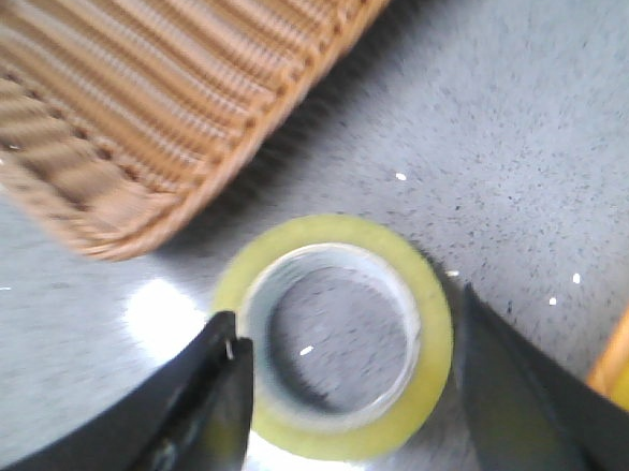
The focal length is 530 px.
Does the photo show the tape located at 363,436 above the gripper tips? no
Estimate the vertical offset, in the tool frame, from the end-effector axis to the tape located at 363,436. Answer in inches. down by 3.9
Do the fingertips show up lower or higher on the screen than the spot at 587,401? higher
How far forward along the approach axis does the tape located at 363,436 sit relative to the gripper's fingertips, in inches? 3.0
